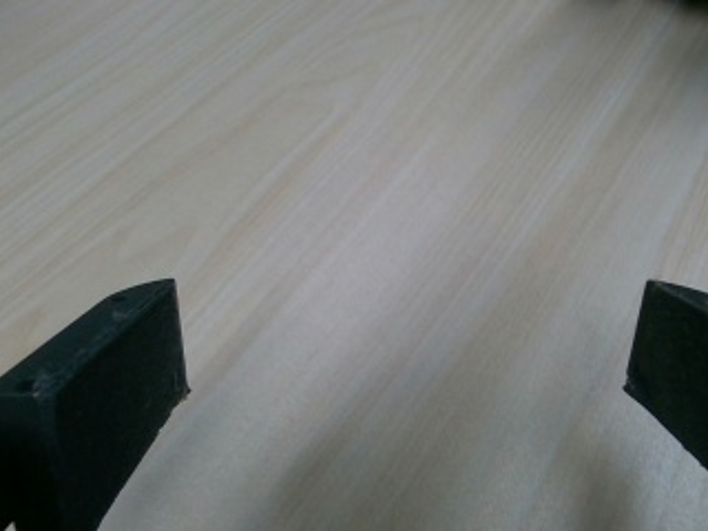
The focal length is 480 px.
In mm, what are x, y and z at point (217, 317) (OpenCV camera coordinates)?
(-41, 16, 145)

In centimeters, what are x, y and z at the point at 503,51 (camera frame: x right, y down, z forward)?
(6.1, -8.7, 19.5)

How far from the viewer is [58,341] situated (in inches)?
2.71

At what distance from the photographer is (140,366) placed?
78 millimetres

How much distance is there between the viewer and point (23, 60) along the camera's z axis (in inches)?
10.27

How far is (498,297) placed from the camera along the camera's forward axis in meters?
0.133

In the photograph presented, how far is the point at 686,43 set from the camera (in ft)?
0.588

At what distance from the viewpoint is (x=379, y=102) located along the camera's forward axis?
18.9 centimetres

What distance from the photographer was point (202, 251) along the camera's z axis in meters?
0.161

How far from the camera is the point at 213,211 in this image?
0.171m

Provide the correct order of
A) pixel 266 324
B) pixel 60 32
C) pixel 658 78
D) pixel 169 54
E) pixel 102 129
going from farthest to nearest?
1. pixel 60 32
2. pixel 169 54
3. pixel 102 129
4. pixel 658 78
5. pixel 266 324

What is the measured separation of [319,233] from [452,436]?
0.247ft

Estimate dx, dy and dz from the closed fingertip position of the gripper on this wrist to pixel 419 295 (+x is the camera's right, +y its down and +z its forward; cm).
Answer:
(0.7, 0.1, 2.4)

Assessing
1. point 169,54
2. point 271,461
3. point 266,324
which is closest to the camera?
point 271,461

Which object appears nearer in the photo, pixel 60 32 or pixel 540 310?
pixel 540 310

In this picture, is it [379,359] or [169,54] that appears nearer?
[379,359]

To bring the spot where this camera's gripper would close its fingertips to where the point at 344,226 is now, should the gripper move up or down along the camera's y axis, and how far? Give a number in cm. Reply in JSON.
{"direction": "up", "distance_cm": 2.0}

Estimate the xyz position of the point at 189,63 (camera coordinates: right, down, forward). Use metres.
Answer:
(-0.079, -0.097, 0.230)

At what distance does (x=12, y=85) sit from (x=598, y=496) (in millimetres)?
305

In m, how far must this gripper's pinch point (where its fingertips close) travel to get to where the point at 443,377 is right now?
0.026

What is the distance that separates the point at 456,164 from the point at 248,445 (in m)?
0.110

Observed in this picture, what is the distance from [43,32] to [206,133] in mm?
164

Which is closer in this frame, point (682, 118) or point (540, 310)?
point (540, 310)

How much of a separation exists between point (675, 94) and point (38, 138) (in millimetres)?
259

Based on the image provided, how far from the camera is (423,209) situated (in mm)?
155

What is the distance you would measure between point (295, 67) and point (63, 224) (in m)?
0.115

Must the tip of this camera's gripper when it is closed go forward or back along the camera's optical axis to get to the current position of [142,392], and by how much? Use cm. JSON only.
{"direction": "back", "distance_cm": 3.5}
